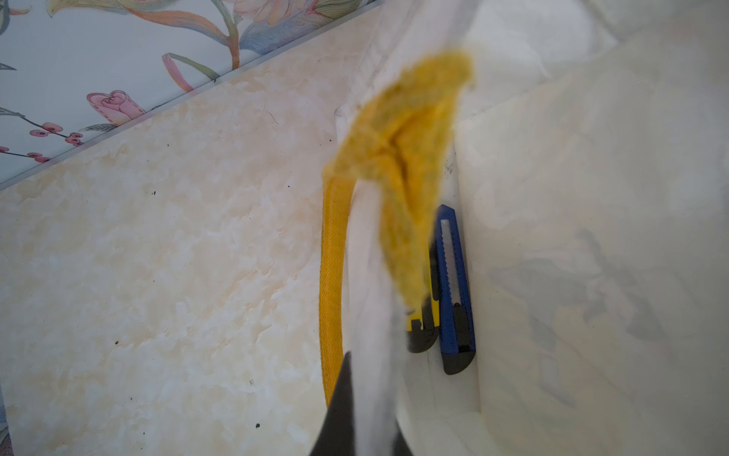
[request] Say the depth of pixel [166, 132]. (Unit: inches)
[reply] Approximately 12.9 inches.
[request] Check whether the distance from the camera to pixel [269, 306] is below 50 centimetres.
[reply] Yes.
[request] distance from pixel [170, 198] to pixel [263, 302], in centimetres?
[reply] Approximately 17.2 centimetres.
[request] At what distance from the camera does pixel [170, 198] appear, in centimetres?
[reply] Approximately 31.8 centimetres.
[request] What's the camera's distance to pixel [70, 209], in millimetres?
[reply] Approximately 330 millimetres.
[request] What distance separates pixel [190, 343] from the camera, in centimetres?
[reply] Approximately 29.6 centimetres.
